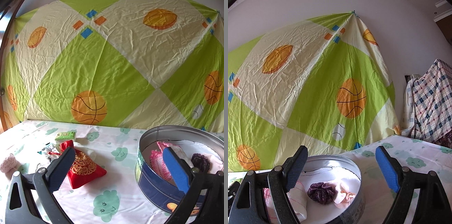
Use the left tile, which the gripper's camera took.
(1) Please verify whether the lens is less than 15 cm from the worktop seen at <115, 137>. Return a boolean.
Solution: False
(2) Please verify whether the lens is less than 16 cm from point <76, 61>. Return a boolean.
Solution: False
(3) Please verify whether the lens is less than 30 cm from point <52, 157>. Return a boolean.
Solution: True
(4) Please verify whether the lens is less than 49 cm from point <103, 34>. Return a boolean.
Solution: True
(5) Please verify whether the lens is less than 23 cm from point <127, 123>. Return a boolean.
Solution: False
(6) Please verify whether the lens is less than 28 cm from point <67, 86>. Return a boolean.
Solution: False
